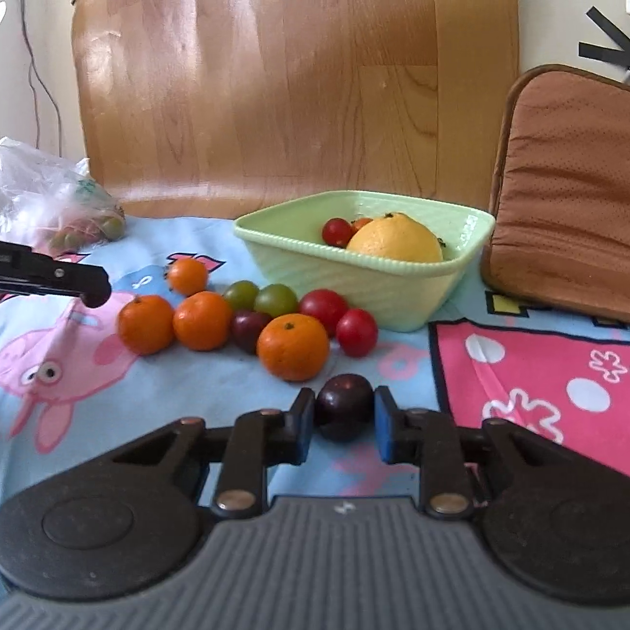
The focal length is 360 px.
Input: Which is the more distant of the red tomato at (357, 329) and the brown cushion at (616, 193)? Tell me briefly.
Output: The brown cushion is farther.
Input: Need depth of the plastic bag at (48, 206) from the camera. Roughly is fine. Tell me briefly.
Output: Approximately 0.37 metres.
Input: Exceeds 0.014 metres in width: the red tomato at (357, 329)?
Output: Yes.
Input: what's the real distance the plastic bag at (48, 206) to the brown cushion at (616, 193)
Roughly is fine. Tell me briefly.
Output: roughly 0.73 metres
